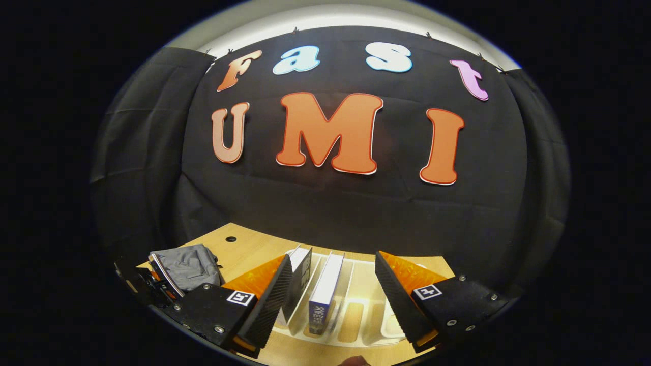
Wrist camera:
Pixel x=443, y=279 nearer to the lens than pixel x=397, y=96?
(A) No (B) Yes
Answer: B
Camera-to-pixel x=339, y=102 range?
(A) 29.9 centimetres (B) 47.6 centimetres
Answer: B
Please estimate how far pixel x=401, y=72 lies from pixel x=409, y=104.
(A) 4.0 centimetres (B) 14.8 centimetres (C) 2.0 centimetres (D) 7.7 centimetres
Answer: B
What distance is pixel x=390, y=123 from the camera at?
(A) 45.7 centimetres (B) 89.1 centimetres (C) 23.4 centimetres
Answer: A
the depth at pixel x=409, y=104?
(A) 63.7 centimetres (B) 42.1 centimetres (C) 96.6 centimetres
Answer: B
So how far away from us is pixel x=401, y=72 in this picture?
(A) 65.0 centimetres (B) 38.8 centimetres
Answer: B
